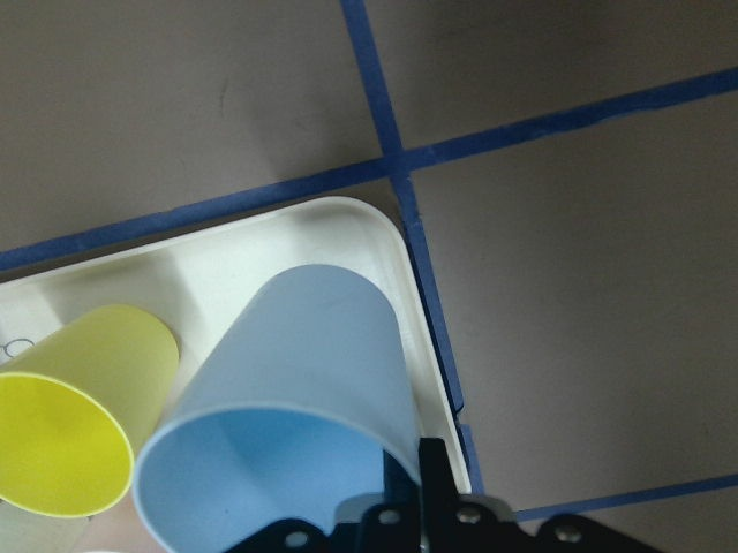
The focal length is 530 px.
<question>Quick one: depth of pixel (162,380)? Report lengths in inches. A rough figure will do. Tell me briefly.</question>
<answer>10 inches from the camera.</answer>
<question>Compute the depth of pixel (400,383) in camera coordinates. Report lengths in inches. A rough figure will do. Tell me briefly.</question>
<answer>Approximately 7 inches.</answer>
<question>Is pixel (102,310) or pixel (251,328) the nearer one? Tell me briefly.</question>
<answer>Pretty sure it's pixel (251,328).</answer>
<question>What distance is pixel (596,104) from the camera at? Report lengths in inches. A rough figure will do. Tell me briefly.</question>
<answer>It's roughly 10 inches from the lens.</answer>
